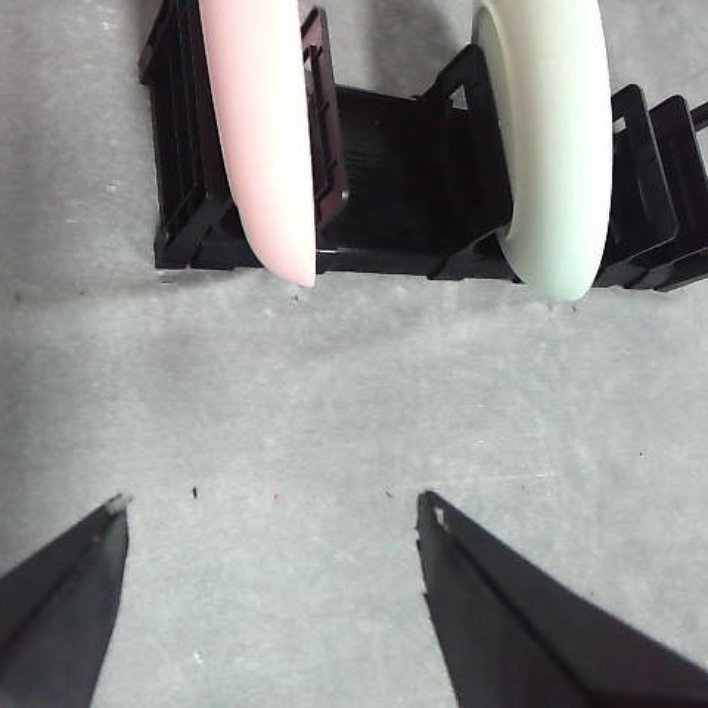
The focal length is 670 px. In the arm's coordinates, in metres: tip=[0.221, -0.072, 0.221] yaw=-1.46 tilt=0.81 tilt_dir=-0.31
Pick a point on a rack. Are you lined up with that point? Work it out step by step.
Rack: pixel (396, 162)
Going straight down, the gripper lands at: (96, 573)
Offset right in the image: about 0.159 m
Offset up in the image: about 0.249 m
Image right, in the arm's axes = (cos(yaw), sin(yaw)) = (cos(-1.46), sin(-1.46)) = (0.111, -0.994)
Image up, in the arm's axes = (-sin(yaw), cos(yaw)) = (0.994, 0.111)
Move = offset right * image right + offset up * image up = 0.159 * (0.111, -0.994) + 0.249 * (0.994, 0.111) = (0.265, -0.130) m
Goal = tip + move = (0.221, -0.072) + (0.265, -0.130) = (0.486, -0.202) m
Length of the move = sqrt(0.265^2 + (-0.130)^2) = 0.295 m
Lined up (within 0.02 m)? 0.295 >= 0.02, so no
